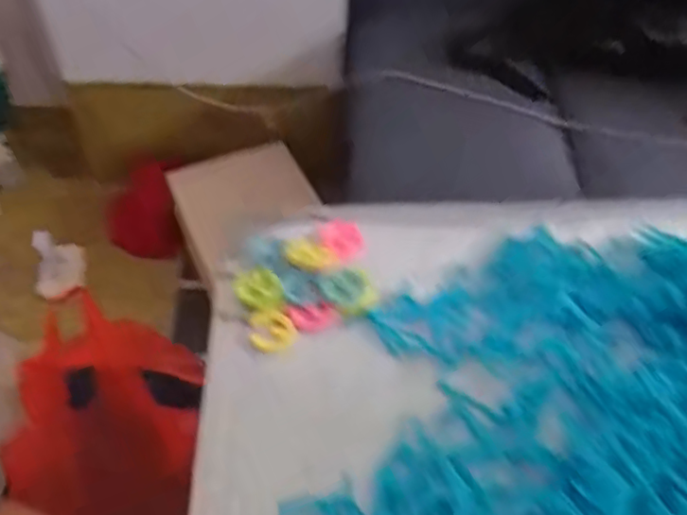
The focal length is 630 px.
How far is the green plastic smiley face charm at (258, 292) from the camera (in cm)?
42.1
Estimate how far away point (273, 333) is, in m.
0.404
